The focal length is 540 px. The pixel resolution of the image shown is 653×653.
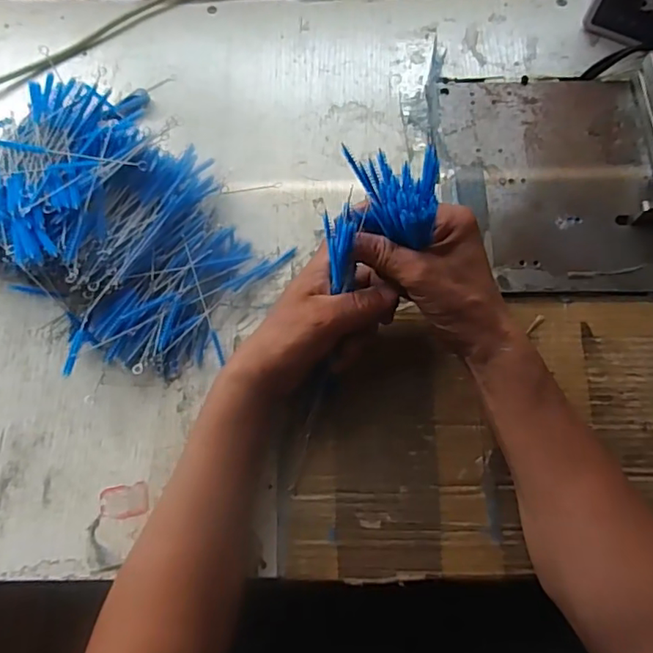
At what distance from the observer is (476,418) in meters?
0.442

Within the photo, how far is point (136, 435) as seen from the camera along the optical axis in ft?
1.483

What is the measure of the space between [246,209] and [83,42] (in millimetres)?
289

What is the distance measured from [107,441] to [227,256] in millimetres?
179

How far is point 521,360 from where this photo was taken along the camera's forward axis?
367 millimetres

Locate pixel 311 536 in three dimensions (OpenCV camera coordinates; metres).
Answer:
(-0.011, 0.152, 0.427)

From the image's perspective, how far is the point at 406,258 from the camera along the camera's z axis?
1.215ft

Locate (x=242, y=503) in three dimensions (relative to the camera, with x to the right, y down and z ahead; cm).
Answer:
(-5.8, 12.0, 39.9)

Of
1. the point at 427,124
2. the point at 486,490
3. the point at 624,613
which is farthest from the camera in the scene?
the point at 427,124

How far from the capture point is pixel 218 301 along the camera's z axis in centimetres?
47.6

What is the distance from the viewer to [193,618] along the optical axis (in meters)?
0.369

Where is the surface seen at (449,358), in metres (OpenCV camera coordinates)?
(0.102, 0.024, 0.451)

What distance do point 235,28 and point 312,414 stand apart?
433mm

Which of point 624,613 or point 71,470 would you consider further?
point 71,470

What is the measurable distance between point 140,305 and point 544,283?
34.3 cm

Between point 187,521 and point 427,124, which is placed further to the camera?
point 427,124

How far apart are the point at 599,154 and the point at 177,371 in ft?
1.431

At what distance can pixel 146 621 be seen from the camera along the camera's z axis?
359 mm

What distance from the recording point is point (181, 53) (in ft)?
1.855

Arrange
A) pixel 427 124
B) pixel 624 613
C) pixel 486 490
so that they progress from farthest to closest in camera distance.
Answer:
1. pixel 427 124
2. pixel 486 490
3. pixel 624 613

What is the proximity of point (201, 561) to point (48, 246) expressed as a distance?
25.6 centimetres

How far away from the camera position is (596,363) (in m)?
0.452
